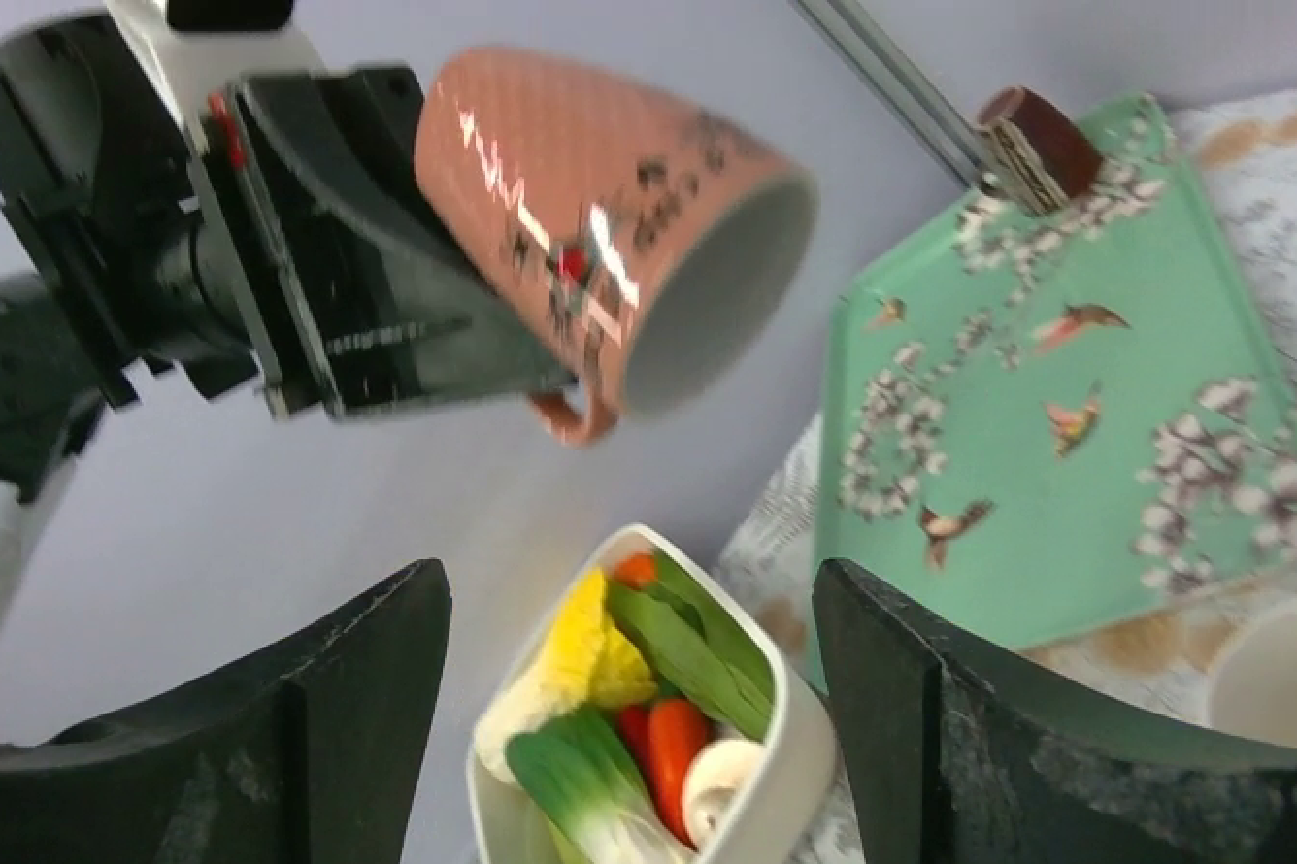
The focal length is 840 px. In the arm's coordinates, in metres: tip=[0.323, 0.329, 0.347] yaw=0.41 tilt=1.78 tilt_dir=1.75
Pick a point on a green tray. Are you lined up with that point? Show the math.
Green tray: at (1076, 470)
Going straight down, the gripper lands: below the picture
Gap right in the picture: about 0.048 m
Gap up in the picture: about 0.304 m
Picture right, in the arm's axes = (cos(yaw), sin(yaw)) = (cos(0.41), sin(0.41)) = (0.917, 0.399)
Picture up, in the arm's axes = (-sin(yaw), cos(yaw)) = (-0.399, 0.917)
Move = gap right * picture right + gap up * picture up = 0.048 * (0.917, 0.399) + 0.304 * (-0.399, 0.917) = (-0.077, 0.298) m
Target = tip + move = (0.323, 0.329) + (-0.077, 0.298) = (0.246, 0.627) m
Length of the move = sqrt((-0.077)^2 + 0.298^2) = 0.308 m
Lined up (within 0.02 m)? 0.308 >= 0.02, so no
